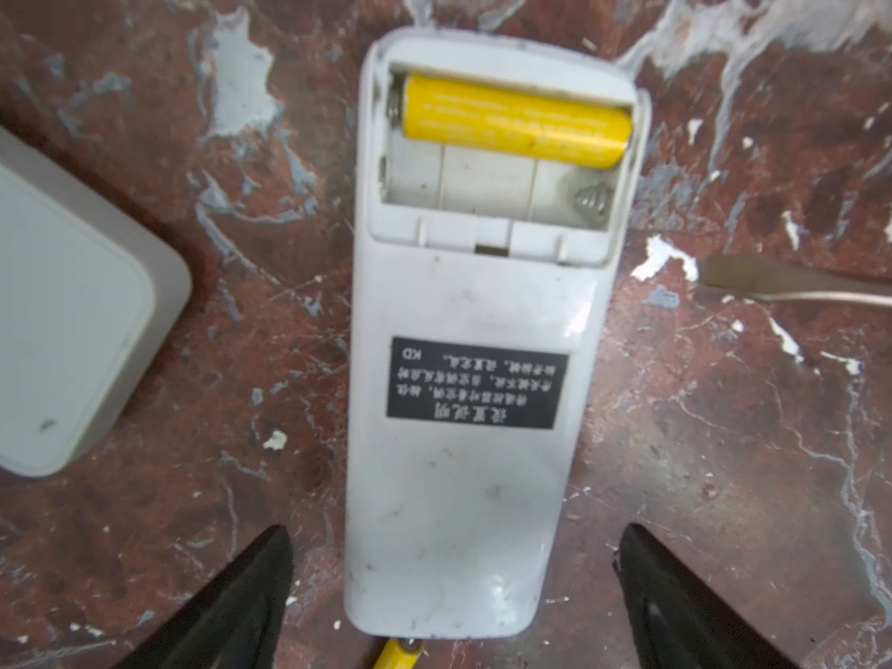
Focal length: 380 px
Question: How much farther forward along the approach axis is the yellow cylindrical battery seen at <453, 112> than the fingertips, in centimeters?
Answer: 1.2 centimeters

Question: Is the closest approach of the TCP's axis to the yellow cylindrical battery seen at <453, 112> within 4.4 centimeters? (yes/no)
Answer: no

